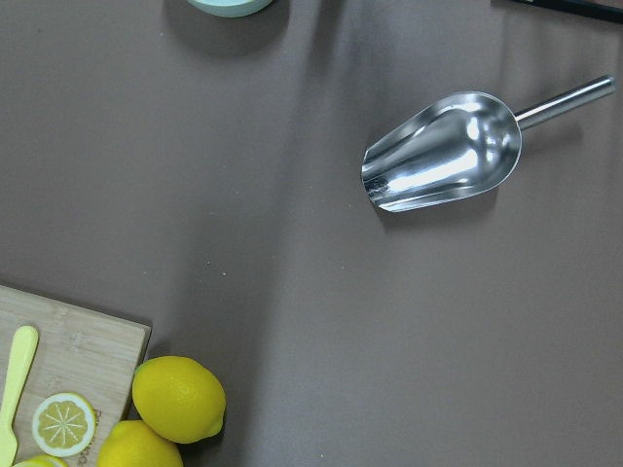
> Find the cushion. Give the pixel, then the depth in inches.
This image doesn't seem to have a cushion in it.
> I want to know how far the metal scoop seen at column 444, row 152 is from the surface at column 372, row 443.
Just about 11.3 inches.
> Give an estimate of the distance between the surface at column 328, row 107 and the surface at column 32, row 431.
Roughly 16.6 inches.
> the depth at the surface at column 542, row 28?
18.4 inches or so.
